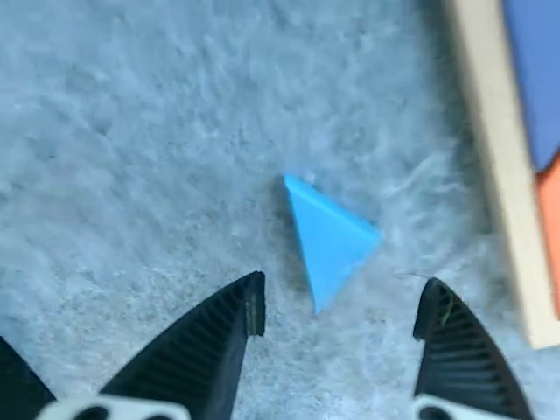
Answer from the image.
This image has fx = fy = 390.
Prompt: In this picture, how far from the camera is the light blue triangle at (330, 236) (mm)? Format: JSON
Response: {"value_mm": 115}

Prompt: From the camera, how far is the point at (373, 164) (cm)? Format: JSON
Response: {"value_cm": 11.7}

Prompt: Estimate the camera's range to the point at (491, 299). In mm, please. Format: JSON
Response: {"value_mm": 134}

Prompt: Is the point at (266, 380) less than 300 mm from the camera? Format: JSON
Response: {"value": true}

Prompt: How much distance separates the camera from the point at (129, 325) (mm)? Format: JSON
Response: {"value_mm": 143}

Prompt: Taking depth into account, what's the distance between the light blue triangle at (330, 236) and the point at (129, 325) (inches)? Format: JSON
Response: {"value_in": 3.2}

